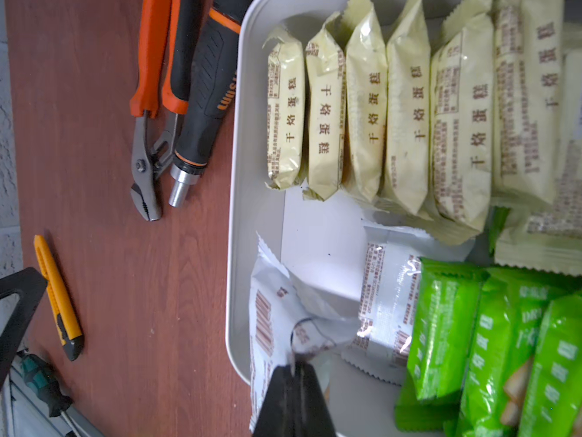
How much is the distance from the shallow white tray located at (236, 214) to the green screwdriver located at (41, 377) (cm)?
46.4 cm
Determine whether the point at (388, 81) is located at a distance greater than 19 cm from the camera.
nope
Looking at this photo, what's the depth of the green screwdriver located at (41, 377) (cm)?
42.1 cm
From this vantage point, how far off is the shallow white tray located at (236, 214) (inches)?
6.4 in
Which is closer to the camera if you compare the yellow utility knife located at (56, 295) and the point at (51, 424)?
the yellow utility knife located at (56, 295)
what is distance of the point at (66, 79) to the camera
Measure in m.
0.347 m
